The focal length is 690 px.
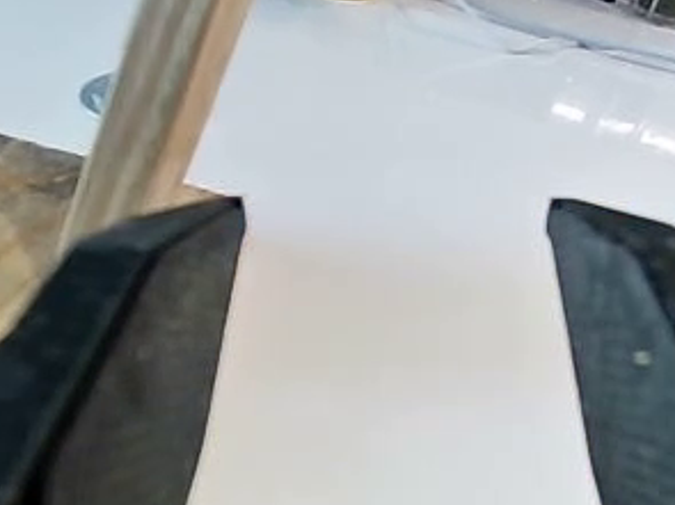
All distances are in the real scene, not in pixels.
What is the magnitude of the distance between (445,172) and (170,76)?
0.664ft

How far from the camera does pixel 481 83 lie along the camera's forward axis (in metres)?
0.45

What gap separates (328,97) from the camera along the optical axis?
390 millimetres

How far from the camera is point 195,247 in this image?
0.08 metres

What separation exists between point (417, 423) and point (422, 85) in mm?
260

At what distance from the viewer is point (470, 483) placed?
0.675 ft

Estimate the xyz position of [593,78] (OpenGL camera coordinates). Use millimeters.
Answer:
(188, 128, -491)

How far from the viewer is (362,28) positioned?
0.49 metres

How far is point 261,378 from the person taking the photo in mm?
225

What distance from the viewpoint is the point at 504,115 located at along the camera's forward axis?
413mm

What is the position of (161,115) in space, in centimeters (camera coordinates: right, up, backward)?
(-4.4, 3.5, -17.4)

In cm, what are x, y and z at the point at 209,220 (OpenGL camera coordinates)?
(-1.6, 0.4, -8.8)

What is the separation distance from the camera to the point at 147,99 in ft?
0.56

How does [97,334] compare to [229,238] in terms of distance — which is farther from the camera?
[229,238]

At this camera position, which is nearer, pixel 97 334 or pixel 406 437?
pixel 97 334

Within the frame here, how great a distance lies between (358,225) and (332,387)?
9.1cm

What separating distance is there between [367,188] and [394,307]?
7.9 centimetres

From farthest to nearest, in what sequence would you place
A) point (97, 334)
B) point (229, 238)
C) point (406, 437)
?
1. point (406, 437)
2. point (229, 238)
3. point (97, 334)

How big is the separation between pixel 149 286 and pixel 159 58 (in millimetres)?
111

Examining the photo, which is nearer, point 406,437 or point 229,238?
point 229,238

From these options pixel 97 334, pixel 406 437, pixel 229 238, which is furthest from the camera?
pixel 406 437

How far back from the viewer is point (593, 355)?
0.271 feet
